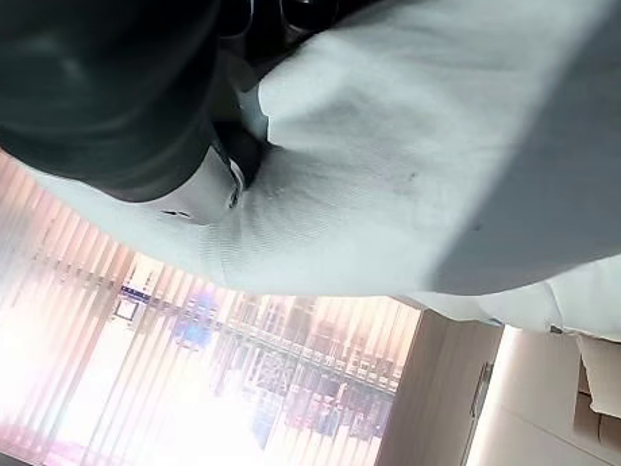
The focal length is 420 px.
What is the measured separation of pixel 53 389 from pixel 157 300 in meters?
0.528

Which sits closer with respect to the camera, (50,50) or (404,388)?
(50,50)

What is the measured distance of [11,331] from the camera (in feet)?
5.114

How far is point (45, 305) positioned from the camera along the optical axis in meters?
1.599

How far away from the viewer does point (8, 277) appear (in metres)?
1.585

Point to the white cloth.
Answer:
(479, 153)

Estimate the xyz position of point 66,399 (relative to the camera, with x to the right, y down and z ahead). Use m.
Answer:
(-0.960, 0.660, 1.569)

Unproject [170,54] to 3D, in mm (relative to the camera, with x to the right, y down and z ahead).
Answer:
(-28, -36, 81)

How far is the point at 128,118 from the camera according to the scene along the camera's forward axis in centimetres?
8.4

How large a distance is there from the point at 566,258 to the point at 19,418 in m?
1.971

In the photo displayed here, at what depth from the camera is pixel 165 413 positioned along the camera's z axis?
5.385 feet

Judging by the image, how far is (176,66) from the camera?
0.084m

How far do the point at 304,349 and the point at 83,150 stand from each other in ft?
5.825

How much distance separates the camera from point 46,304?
1.601 meters

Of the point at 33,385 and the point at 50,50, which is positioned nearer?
the point at 50,50

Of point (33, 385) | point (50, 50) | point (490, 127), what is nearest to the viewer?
point (50, 50)

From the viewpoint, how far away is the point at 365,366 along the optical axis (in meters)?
1.829
